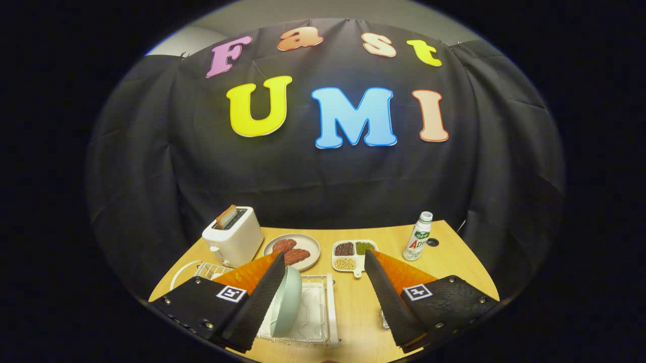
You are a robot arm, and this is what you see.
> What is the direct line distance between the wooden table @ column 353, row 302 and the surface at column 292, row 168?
Approx. 606mm.
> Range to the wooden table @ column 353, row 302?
Approx. 325mm.
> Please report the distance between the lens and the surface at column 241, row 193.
Approx. 717mm.
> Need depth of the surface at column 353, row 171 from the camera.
Approx. 696mm.
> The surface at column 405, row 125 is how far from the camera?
Approx. 617mm.
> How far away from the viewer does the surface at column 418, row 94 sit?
Approx. 553mm.
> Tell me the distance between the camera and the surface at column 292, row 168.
Approx. 686mm.
